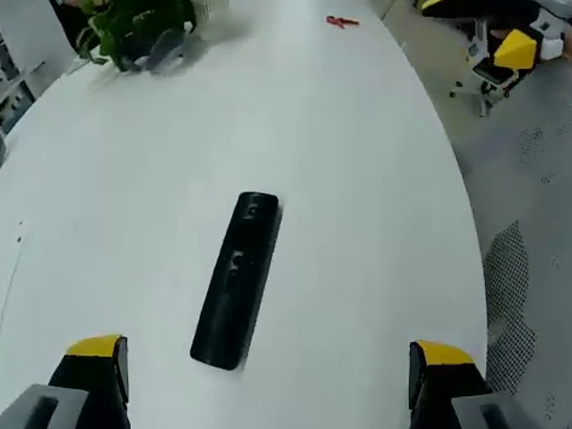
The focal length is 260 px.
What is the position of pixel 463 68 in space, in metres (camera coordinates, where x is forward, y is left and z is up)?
(1.731, -1.768, 1.418)

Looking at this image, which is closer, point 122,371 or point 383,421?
point 122,371

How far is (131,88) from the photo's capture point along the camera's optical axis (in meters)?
0.389

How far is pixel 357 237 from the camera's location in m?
0.219

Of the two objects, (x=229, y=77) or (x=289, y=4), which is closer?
(x=229, y=77)

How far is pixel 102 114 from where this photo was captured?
0.354m

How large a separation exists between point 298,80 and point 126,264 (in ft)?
1.115

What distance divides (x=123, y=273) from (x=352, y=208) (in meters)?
0.227

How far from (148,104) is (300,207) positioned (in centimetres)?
31.7

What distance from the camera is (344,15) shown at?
56.8 centimetres

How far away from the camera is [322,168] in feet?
0.853

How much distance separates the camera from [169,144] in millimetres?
291

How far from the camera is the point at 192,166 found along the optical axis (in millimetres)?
269

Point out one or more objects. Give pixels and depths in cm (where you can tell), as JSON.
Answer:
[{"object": "large white oval table", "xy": [354, 146], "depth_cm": 27.5}, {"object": "black remote control", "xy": [237, 279], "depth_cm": 18.9}, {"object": "potted green plant", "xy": [143, 6]}]

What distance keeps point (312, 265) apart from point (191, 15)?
1.852 feet

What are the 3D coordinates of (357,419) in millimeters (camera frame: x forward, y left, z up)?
(140, -57, -154)

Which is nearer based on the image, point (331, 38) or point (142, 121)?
point (142, 121)

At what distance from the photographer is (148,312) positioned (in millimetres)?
186
